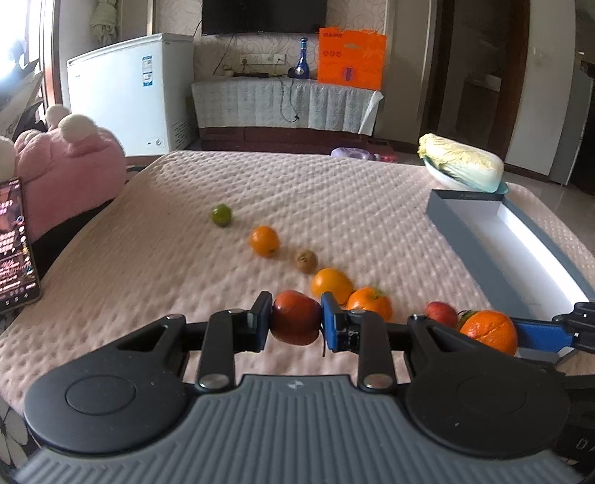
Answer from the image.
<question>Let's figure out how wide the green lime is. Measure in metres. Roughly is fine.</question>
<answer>0.03</answer>
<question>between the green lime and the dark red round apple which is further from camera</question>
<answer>green lime</answer>
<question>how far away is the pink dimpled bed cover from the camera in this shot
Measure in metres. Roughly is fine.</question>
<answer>0.27</answer>
